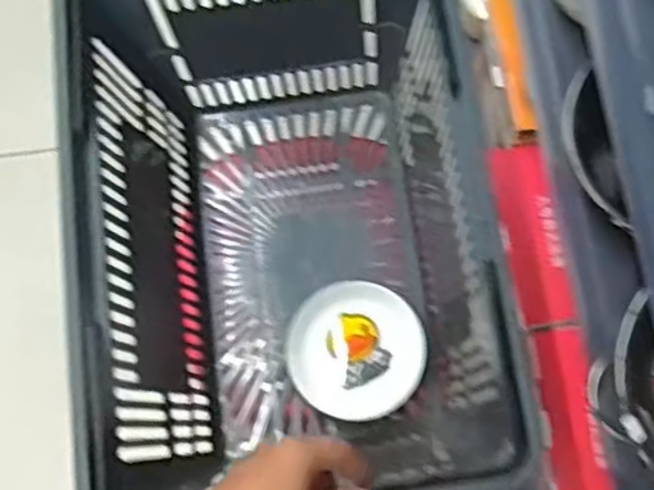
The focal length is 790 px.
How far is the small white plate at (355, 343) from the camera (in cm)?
75.3
